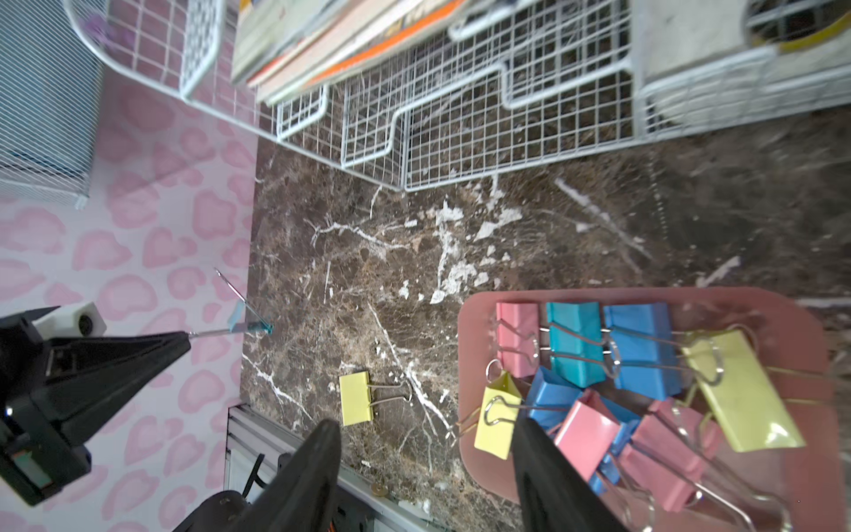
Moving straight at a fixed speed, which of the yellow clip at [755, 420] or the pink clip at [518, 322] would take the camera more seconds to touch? the pink clip
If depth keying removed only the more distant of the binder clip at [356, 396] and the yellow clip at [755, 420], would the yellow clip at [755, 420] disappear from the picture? no
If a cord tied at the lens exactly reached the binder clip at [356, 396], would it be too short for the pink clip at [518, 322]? no
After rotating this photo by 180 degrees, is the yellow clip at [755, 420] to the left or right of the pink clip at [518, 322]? left
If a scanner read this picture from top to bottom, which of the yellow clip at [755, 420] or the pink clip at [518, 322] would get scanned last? the yellow clip
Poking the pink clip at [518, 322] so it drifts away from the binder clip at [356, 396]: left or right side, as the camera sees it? left
